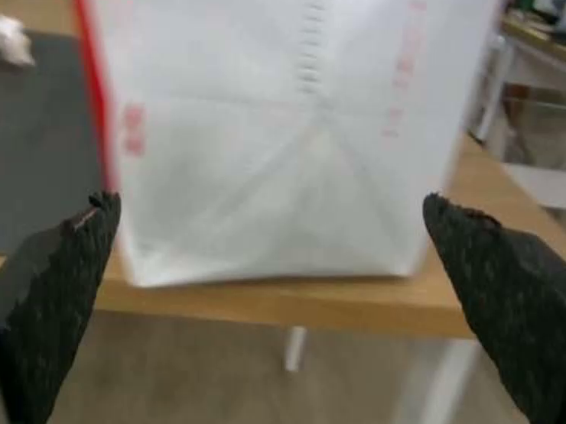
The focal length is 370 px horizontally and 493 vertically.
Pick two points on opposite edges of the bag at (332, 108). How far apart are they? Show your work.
Real span ~ 21.5 cm
Edge pixels: (105, 108), (466, 108)
Apparent span = 466 - 105 = 361 px
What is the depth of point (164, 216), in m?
0.23
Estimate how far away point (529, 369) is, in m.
0.08
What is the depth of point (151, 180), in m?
0.22
